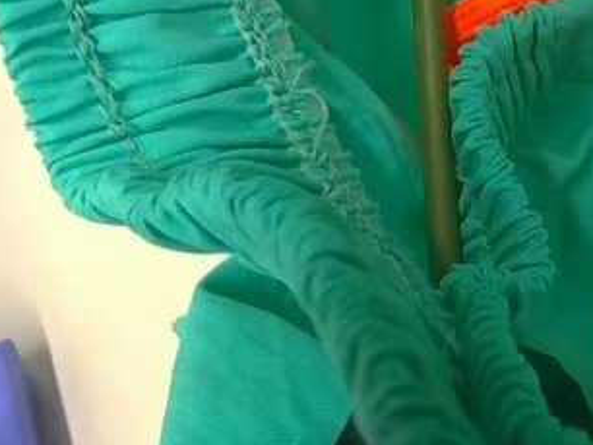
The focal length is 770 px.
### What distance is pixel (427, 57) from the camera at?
10.1 centimeters

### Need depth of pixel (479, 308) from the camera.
7.5 centimeters

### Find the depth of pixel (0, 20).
10.2 centimeters

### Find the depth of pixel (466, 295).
7.8 centimeters

